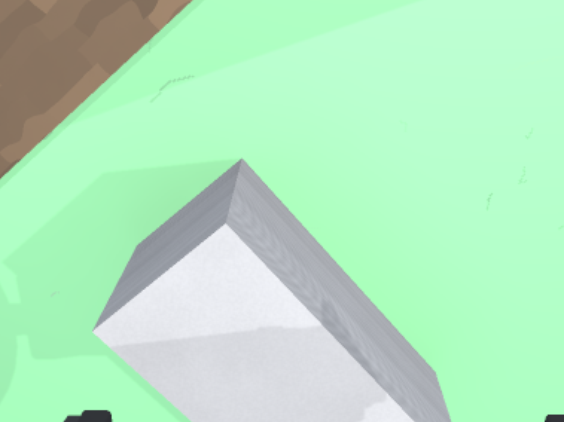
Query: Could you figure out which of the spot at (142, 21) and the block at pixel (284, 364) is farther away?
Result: The spot at (142, 21).
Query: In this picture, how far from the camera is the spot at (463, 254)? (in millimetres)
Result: Roughly 212mm.
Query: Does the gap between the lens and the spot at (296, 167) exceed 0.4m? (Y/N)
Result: N.
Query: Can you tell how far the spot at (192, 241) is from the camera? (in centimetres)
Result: Roughly 16.5cm.
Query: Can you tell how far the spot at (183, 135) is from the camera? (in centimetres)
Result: Roughly 20.2cm.
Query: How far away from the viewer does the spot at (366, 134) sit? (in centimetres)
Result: Roughly 20.0cm.
